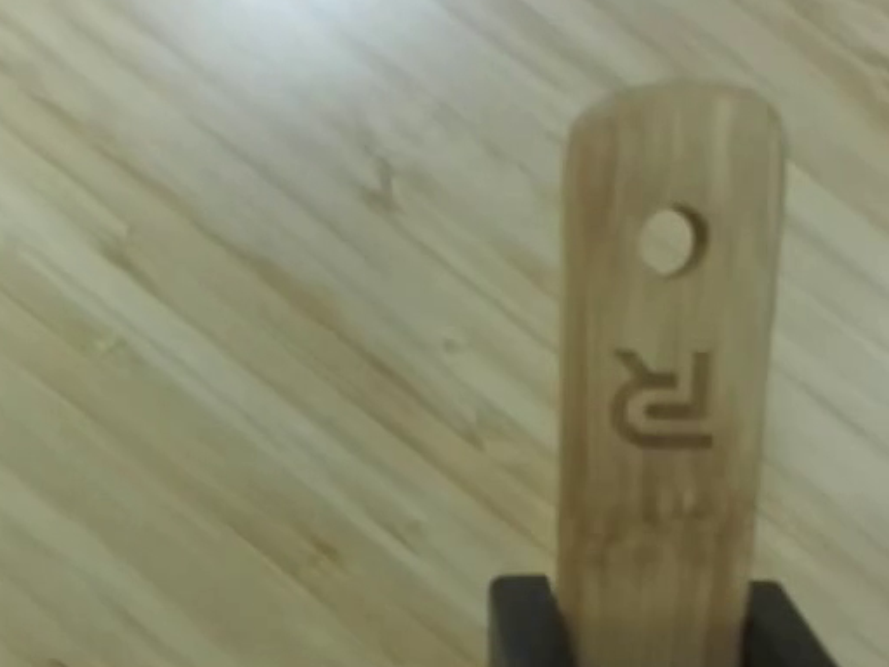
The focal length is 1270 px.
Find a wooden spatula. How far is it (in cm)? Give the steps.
Location: (671, 190)
Endpoints: (562, 480), (756, 492)
Size in pixels = √((756 − 562)² + (492 − 480)²) = 194 px
Actual size ≈ 2.2 cm
Distance = focal length × actual size ÷ size in pixels = 1270 × 2.2 ÷ 194 = 14.4 cm
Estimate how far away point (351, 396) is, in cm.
21.8
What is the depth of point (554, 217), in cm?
21.3
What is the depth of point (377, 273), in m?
0.216
